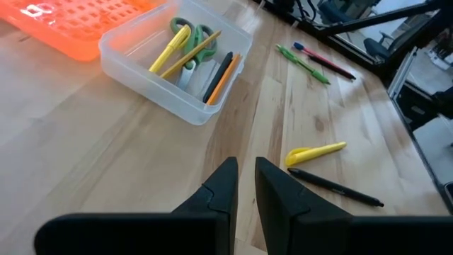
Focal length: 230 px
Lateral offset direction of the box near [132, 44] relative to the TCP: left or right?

left

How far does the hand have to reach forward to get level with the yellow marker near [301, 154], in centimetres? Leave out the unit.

15.9

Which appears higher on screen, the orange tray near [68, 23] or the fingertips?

The orange tray near [68, 23]

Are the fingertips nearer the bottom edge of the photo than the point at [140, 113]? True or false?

True

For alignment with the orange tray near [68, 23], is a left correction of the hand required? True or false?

True

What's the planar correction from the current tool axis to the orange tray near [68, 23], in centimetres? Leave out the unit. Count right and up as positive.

[-19.2, 8.0]

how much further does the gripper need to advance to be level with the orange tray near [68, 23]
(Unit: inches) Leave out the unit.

7.3

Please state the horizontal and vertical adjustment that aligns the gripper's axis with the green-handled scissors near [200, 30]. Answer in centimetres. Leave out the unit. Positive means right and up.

[-5.4, 7.8]

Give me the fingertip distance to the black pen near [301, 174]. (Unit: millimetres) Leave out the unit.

178

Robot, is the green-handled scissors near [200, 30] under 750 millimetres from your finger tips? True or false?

True

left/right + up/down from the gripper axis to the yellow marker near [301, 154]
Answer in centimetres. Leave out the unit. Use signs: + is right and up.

[8.0, -7.1]

